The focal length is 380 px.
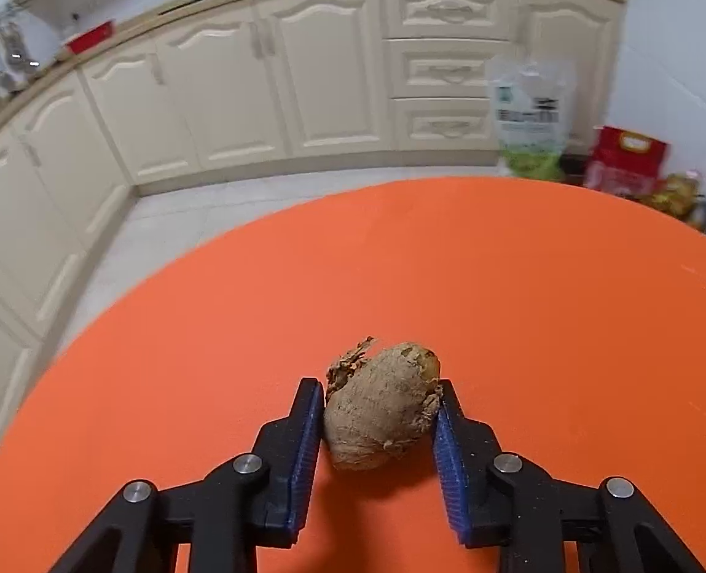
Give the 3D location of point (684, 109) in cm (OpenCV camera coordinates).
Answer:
(84.6, -46.5, 65.3)

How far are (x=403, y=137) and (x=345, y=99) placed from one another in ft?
0.839

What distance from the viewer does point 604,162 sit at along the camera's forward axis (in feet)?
2.794

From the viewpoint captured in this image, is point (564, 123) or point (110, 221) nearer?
point (564, 123)

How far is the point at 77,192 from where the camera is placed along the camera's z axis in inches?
53.13

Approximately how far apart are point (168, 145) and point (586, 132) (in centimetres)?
166.3

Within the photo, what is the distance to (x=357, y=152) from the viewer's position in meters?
1.427

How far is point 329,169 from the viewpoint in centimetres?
150.3

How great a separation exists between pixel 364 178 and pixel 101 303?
115.7 centimetres

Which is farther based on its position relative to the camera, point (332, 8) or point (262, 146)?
point (262, 146)

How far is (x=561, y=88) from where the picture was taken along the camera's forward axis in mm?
991

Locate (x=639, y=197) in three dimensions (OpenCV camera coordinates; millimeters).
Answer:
(775, -245, 832)

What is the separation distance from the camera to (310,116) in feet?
4.387

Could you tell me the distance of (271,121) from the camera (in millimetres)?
1367

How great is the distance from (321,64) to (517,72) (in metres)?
0.646

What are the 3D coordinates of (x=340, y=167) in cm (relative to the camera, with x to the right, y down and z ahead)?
(-5.4, -46.6, 149.0)

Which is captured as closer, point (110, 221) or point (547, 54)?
point (547, 54)

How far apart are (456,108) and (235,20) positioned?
829 millimetres

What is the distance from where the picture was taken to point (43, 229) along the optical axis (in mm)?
1173

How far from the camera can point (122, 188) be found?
163.0 cm

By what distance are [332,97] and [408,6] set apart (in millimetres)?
428
